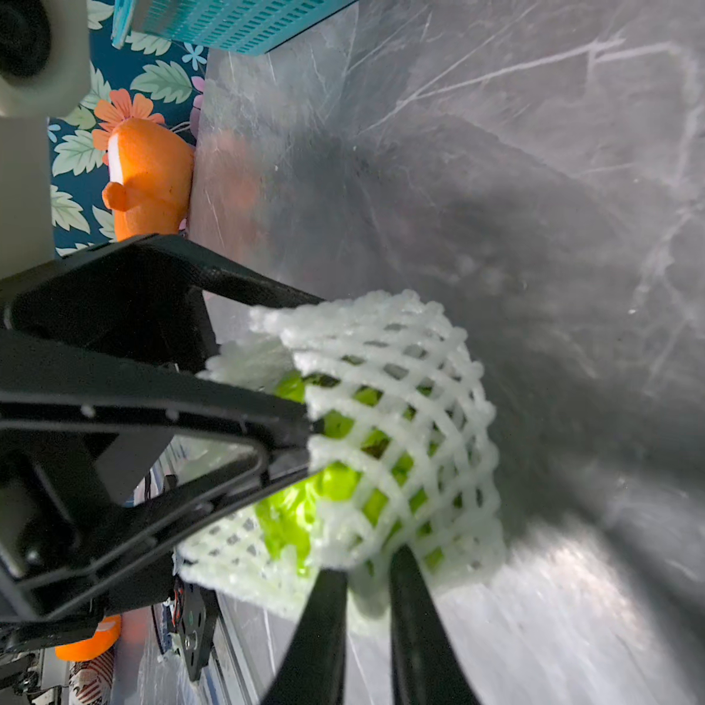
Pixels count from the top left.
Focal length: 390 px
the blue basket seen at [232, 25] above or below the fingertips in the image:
above
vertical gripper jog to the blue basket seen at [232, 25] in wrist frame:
14.8 cm up
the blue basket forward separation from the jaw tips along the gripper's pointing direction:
26.3 cm
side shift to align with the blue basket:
8.8 cm to the left
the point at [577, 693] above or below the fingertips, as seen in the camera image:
below
